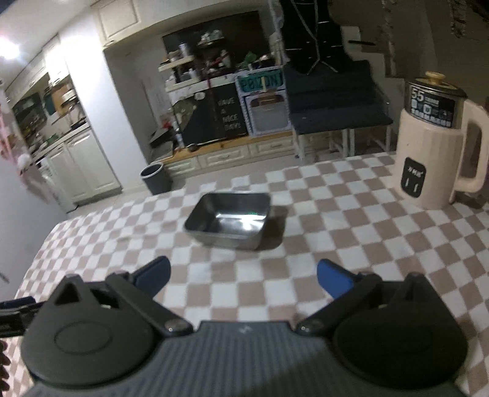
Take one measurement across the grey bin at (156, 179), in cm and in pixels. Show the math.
Real size ≈ 23.4 cm
Opposite edges: (146, 186), (168, 172)
Apparent size = √((168 - 146)² + (186 - 172)²) = 26 px
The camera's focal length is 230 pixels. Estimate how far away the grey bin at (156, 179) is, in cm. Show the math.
Distance = focal length × real size / apparent size = 230 × 23.4 / 26 = 207.0 cm
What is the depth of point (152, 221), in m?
0.474
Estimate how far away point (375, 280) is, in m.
0.076
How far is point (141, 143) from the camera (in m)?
1.929
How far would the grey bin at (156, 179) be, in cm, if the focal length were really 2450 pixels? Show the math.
Distance = focal length × real size / apparent size = 2450 × 23.4 / 26 = 2205.0 cm
